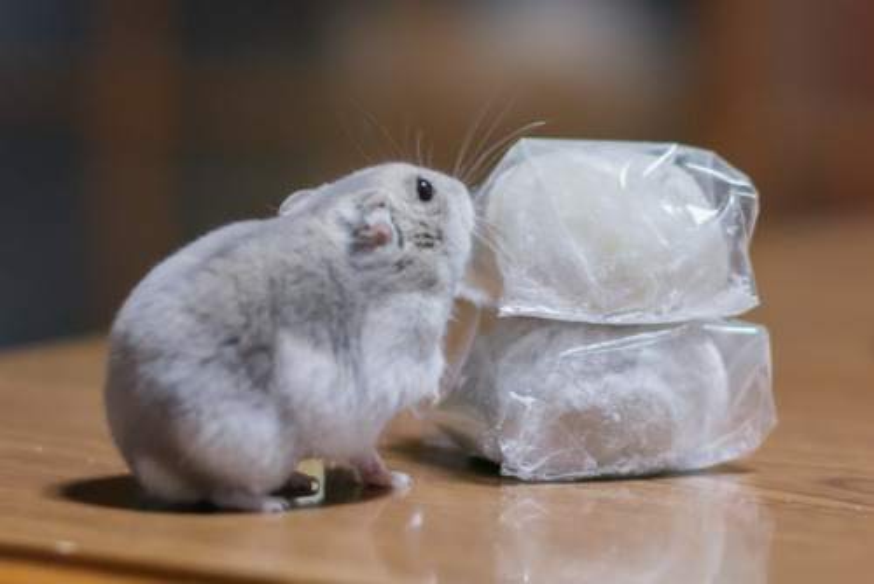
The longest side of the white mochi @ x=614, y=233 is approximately 6.1 cm.
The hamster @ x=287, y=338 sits 39.4 cm from the camera.
